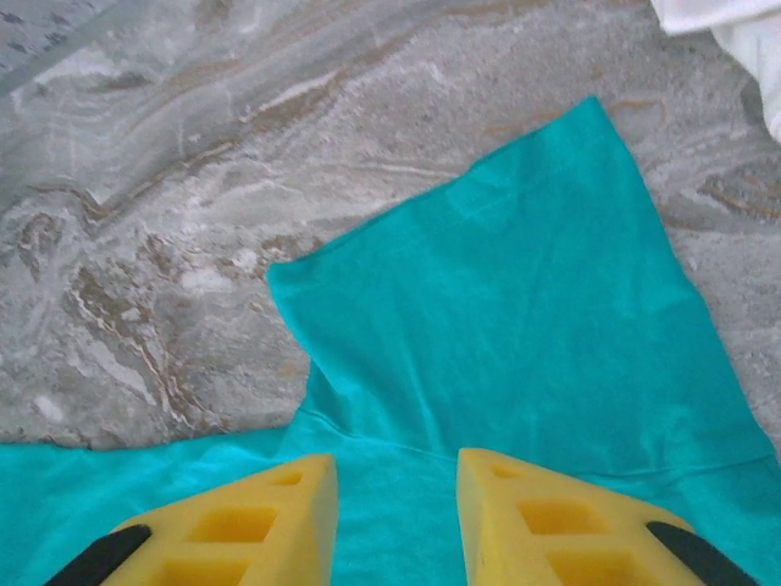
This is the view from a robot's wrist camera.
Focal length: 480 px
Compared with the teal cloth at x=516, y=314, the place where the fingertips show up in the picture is lower.
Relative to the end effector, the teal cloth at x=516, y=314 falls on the right.
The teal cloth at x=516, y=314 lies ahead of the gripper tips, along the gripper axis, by 97 mm.
